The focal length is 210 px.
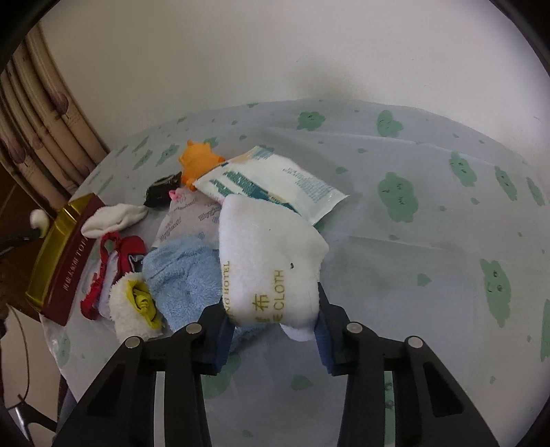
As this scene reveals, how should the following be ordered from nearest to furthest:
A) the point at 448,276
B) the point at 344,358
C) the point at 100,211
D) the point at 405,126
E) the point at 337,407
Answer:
the point at 344,358, the point at 337,407, the point at 448,276, the point at 100,211, the point at 405,126

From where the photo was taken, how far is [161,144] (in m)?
0.427

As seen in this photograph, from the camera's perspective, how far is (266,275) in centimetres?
9.3

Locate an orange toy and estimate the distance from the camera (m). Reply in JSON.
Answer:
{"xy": [198, 162], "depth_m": 0.245}

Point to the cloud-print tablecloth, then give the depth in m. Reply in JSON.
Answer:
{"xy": [413, 241], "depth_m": 0.158}

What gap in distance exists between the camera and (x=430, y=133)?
238 mm

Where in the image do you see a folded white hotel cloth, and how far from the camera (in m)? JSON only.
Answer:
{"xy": [265, 254], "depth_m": 0.096}

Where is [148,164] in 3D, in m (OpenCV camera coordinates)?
(-0.273, -0.149, 0.383)

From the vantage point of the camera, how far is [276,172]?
0.658 feet

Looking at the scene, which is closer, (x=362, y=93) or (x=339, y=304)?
(x=339, y=304)

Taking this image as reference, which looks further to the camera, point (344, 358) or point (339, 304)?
point (339, 304)

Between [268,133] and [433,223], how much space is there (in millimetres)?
272

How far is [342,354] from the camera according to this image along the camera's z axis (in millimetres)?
65

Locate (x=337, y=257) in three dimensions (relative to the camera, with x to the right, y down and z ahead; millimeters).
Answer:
(52, 20, 168)

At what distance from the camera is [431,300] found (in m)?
0.125

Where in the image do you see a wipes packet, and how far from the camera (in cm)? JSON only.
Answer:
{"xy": [272, 182], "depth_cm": 19.4}

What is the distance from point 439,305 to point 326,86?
40.2cm

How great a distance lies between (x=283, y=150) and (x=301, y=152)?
0.087 feet

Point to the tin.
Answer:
(65,254)

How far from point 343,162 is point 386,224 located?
0.100 meters

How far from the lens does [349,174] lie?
0.222 meters

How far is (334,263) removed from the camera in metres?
0.165

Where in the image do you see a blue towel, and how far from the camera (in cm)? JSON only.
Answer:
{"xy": [182, 272], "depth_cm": 15.9}
